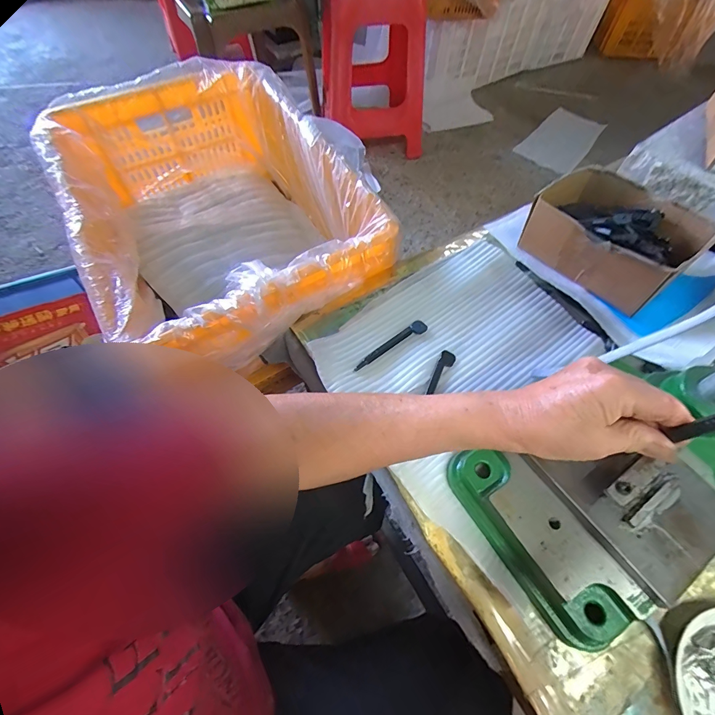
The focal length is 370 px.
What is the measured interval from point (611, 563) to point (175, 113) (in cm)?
77.5

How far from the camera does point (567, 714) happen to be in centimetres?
25.8

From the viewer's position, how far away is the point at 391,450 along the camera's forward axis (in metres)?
0.270

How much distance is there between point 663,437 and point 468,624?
0.200 m

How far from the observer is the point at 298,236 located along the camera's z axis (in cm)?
65.0

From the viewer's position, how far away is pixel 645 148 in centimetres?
45.4

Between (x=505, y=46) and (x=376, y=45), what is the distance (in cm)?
53.5

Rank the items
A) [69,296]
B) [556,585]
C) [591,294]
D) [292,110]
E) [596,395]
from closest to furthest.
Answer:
[596,395] < [556,585] < [591,294] < [292,110] < [69,296]

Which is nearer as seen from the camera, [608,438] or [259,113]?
[608,438]

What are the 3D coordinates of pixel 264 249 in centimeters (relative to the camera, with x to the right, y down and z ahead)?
(-14.8, -17.1, 59.5)

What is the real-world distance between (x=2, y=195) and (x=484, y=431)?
1558mm

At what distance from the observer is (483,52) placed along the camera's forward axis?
137.5 centimetres

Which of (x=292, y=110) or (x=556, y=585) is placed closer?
(x=556, y=585)

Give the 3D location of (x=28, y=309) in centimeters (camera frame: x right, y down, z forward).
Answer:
(-56.0, -8.2, 63.6)

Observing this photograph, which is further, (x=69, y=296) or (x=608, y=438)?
(x=69, y=296)

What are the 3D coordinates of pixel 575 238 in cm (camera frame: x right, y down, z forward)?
(23.7, -13.0, 40.7)

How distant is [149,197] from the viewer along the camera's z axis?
2.144ft

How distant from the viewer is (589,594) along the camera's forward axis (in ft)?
0.896

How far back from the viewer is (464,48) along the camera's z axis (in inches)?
52.41

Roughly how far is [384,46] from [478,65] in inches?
16.05

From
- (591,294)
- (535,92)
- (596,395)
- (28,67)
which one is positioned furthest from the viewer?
(535,92)

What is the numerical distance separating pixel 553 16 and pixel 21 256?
6.497ft

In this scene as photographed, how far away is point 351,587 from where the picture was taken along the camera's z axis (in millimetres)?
736
